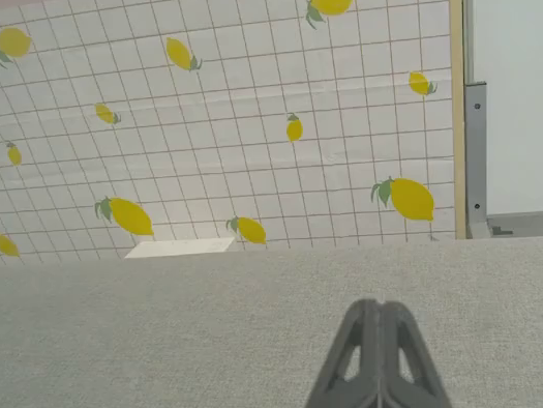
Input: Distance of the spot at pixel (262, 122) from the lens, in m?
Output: Approximately 0.990 m.
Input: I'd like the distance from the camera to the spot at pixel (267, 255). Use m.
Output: I'd say 0.506 m.
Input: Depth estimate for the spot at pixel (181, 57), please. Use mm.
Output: 985 mm from the camera.
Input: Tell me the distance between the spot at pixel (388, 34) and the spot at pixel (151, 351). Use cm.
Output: My estimate is 68.7 cm.
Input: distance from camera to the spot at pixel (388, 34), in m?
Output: It's roughly 0.868 m from the lens.
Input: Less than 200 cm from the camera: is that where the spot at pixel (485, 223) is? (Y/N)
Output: Y
